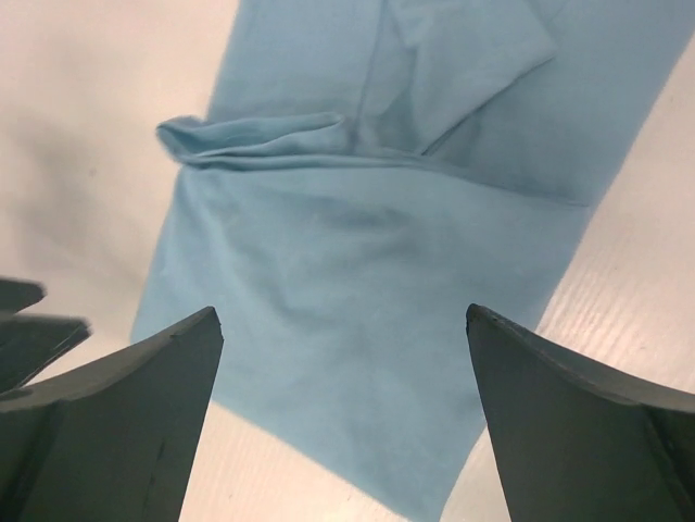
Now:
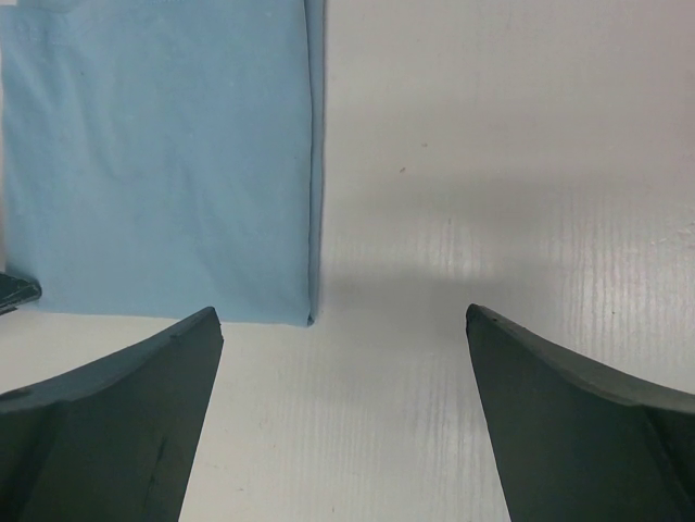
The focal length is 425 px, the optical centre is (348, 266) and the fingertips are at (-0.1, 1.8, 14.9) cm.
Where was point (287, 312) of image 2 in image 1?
[415, 515]
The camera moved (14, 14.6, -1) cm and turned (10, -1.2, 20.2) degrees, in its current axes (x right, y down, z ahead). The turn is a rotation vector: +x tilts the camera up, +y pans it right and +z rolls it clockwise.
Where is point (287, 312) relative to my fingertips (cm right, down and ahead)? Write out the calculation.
In image 1: (415, 515)
Lens distortion: small
With the camera's turn undone = (415, 515) rotated by (-10, 1.2, -20.2) degrees = (540, 580)
Shift in y = 580 - 312 = 268 px
Pixels from centre = 580 - 266 = 314 px
Depth = (focal length * move down - pixels from centre * move ahead) / shift = (425 * 14.6 - 314 * (-1)) / 268 = (6205 - (-314)) / 268 = 6519 / 268 = 24.3 cm
Right of the camera = (x - centre x) * depth / focal length = (287 - 348) * 24.3 / 425 = -3.5 cm
Down from the camera = (y - centre y) * depth / focal length = (312 - 266) * 24.3 / 425 = 2.6 cm
From the fingertips = (right, down, depth) - fingertips = (-3.5, 2.6, 24.3) - (-0.1, 1.8, 14.9) = (-3.4, 0.8, 9.4) cm
Between the fingers? no
